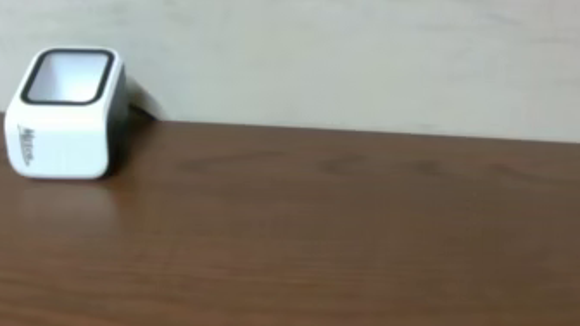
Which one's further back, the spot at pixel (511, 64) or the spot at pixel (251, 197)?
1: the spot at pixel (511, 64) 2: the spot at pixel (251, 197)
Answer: 1
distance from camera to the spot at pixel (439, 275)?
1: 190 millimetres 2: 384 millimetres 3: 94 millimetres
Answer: 2
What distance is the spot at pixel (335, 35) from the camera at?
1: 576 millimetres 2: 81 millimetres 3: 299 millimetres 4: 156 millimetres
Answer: 1
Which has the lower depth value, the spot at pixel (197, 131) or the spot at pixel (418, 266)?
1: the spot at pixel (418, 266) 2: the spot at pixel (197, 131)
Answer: 1
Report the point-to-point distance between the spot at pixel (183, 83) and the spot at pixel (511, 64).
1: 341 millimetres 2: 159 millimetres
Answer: 1
